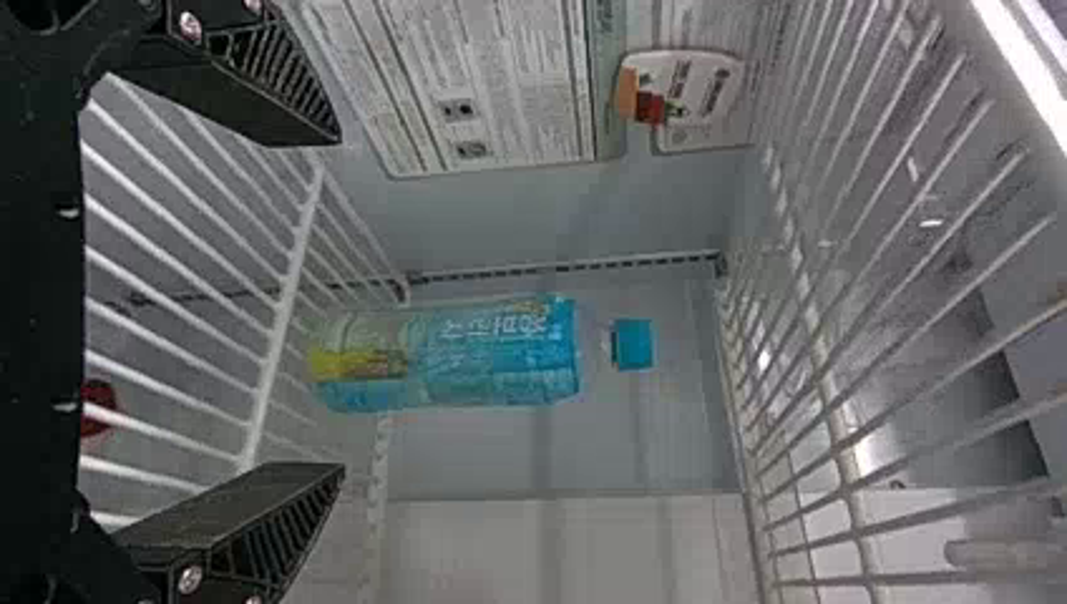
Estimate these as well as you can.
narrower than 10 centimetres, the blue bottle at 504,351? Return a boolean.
True
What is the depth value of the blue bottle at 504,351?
Depth: 12.1 inches.
